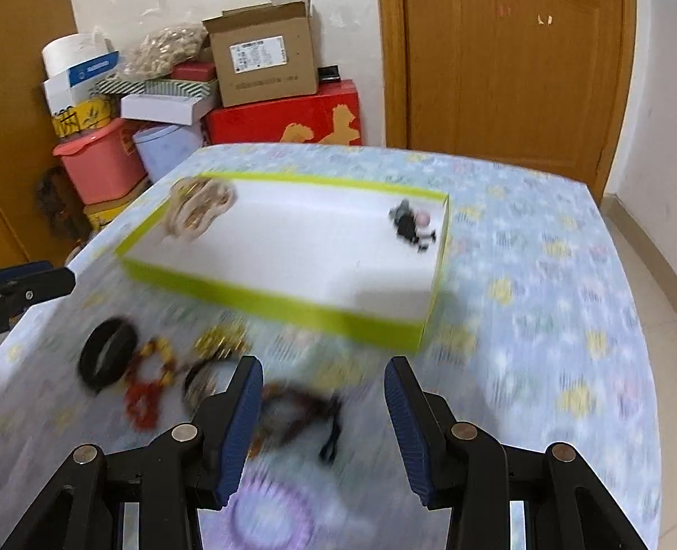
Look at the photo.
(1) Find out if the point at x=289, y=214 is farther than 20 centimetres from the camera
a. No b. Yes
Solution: b. Yes
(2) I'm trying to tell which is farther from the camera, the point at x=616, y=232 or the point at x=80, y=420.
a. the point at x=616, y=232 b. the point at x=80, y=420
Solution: a. the point at x=616, y=232
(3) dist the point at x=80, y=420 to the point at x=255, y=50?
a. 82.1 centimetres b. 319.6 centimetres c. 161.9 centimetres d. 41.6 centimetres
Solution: a. 82.1 centimetres
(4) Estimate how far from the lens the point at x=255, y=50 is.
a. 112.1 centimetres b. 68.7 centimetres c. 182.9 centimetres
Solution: b. 68.7 centimetres
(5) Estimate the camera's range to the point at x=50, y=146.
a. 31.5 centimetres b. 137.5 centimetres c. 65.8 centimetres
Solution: c. 65.8 centimetres
